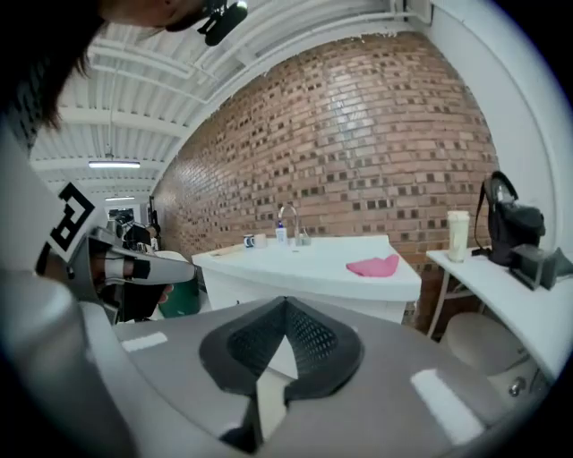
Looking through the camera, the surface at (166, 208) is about 229.3 cm away.
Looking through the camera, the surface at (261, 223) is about 105.6 cm away.
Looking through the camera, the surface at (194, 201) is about 158.7 cm away.
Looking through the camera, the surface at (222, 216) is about 130.1 cm away.
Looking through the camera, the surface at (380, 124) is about 57.7 cm away.
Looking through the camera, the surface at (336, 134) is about 70.9 cm away.
